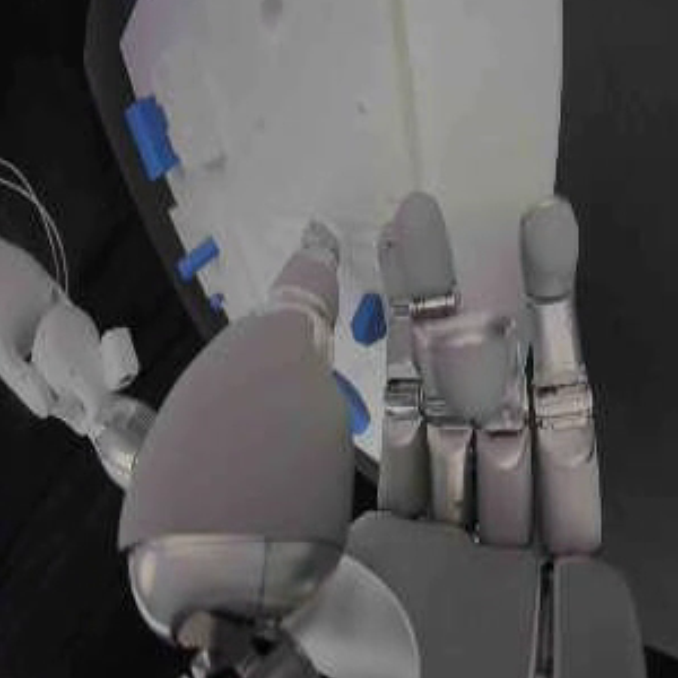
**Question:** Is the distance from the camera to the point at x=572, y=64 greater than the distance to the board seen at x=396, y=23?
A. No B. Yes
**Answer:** A

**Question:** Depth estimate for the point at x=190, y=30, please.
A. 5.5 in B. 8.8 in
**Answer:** A

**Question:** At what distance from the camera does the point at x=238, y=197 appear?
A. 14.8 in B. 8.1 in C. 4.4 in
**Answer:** B

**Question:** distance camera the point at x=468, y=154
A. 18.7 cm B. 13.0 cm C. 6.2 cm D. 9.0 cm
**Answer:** D

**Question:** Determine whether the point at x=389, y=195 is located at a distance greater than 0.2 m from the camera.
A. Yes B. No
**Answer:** B

